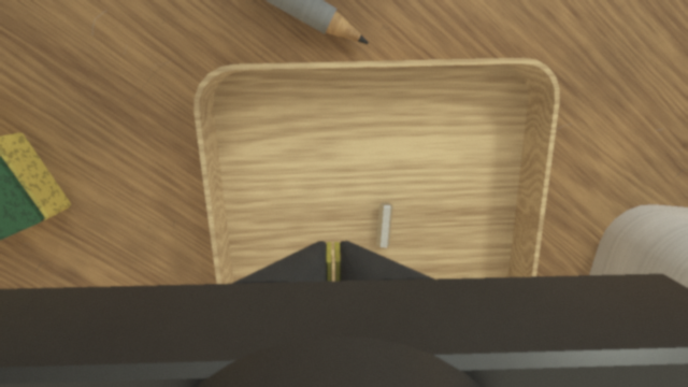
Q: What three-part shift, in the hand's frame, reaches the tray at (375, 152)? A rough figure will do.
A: Right 3 cm, up 2 cm and forward 12 cm
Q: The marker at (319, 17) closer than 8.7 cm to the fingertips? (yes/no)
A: No
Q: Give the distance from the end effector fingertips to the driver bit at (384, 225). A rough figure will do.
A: 12 cm
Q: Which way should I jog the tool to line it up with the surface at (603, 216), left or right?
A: Right
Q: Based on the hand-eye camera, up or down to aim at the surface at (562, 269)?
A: Down
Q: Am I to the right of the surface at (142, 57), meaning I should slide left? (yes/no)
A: Yes
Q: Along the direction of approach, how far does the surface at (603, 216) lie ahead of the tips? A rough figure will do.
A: 13 cm
